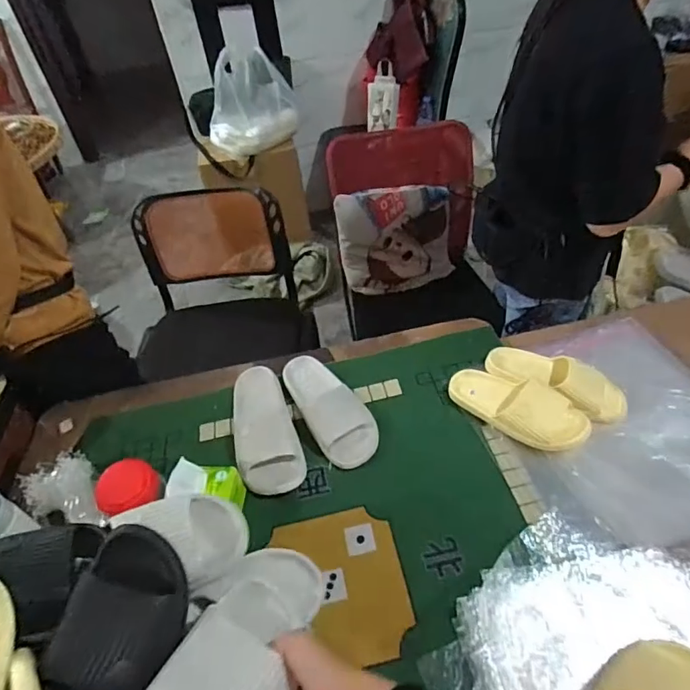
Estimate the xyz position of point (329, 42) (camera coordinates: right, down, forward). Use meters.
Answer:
(-0.060, -1.202, 1.914)

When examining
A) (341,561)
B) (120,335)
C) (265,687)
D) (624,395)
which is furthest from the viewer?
(120,335)

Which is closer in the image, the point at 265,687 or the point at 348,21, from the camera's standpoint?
the point at 265,687

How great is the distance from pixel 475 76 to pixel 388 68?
16.92 inches

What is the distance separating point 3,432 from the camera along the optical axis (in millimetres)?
870

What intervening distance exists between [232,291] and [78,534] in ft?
5.509

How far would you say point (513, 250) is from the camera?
0.960 metres

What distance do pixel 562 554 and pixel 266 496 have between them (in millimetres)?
446

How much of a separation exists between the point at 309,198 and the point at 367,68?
24.22 inches

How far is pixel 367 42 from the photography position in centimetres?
189.7

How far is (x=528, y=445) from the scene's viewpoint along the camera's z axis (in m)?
0.775

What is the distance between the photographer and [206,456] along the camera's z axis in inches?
33.88

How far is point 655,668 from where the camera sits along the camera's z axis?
1.789 feet

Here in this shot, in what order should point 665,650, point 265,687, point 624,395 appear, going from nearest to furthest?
point 265,687
point 665,650
point 624,395

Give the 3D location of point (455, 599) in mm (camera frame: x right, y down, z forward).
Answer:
(148, 342, 647)

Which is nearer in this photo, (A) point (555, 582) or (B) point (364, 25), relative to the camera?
(A) point (555, 582)

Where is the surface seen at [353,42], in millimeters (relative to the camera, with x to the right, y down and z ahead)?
(33, -1205, 1920)

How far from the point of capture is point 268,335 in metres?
1.316

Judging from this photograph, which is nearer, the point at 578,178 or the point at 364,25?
the point at 578,178

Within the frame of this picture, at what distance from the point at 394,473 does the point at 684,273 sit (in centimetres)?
81.4

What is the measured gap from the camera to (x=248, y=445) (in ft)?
2.672

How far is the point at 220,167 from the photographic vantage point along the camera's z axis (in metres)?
1.919

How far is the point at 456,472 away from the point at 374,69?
168.7 centimetres
